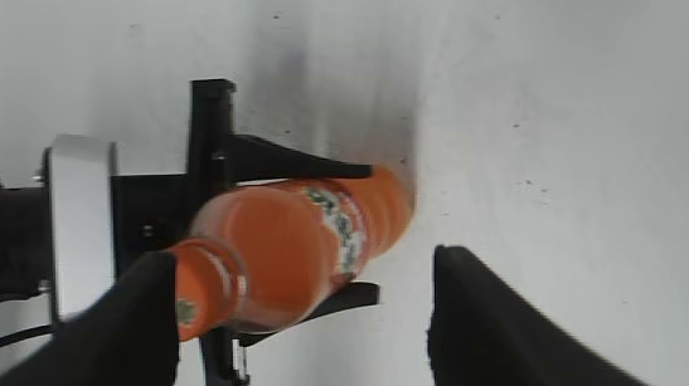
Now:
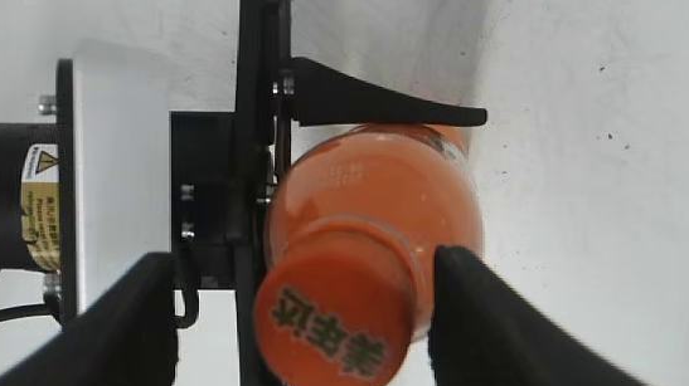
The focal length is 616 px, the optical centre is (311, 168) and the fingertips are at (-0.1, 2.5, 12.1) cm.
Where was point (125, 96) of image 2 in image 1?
[80, 168]
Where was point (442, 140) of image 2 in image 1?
[330, 189]
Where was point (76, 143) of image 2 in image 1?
[53, 204]
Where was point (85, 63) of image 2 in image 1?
[58, 150]
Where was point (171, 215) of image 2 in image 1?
[115, 252]
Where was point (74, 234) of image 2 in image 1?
[54, 267]
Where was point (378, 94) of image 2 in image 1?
[296, 157]
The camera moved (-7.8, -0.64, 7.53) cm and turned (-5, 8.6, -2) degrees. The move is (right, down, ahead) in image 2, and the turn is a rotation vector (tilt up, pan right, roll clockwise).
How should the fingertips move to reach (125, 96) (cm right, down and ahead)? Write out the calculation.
In image 1: (80, 168)
Lens distortion: small
Without the rotation = (80, 168) rotated by (5, -8.6, 2) degrees = (-33, 102)
Parallax in x = -33 - 125 = -158 px
Pixels from centre = -33 - 311 = -344 px
Depth = (focal length * move right - pixels from centre * move ahead) / parallax = (616 * (-7.8) - (-344) * 7.53) / (-158) = (-4804.8 - (-2590.32)) / (-158) = -2214.48 / (-158) = 14.0 cm
Right of the camera = (x - centre x) * depth / focal length = (125 - 311) * 14.0 / 616 = -4.2 cm
Down from the camera = (y - centre y) * depth / focal length = (96 - 168) * 14.0 / 616 = -1.6 cm
Offset = (right, down, depth) - fingertips = (-4.2, -1.6, 14.0) - (-0.1, 2.5, 12.1) = (-4.1, -4.1, 1.9) cm
Between the fingers? no
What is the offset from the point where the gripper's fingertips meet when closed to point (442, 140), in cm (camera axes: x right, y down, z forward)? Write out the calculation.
In image 1: (330, 189)
Lens distortion: small
Without the rotation = (330, 189) rotated by (5, -8.6, 2) degrees = (237, 134)
Parallax in x = 237 - 442 = -205 px
Pixels from centre = 237 - 311 = -74 px
Depth = (focal length * move right - pixels from centre * move ahead) / parallax = (616 * (-7.8) - (-74) * 7.53) / (-205) = (-4804.8 - (-557.22)) / (-205) = -4247.58 / (-205) = 20.7 cm
Right of the camera = (x - centre x) * depth / focal length = (442 - 311) * 20.7 / 616 = 4.4 cm
Down from the camera = (y - centre y) * depth / focal length = (140 - 168) * 20.7 / 616 = -0.9 cm
Offset = (right, down, depth) - fingertips = (4.4, -0.9, 20.7) - (-0.1, 2.5, 12.1) = (4.5, -3.4, 8.6) cm
Between the fingers? no
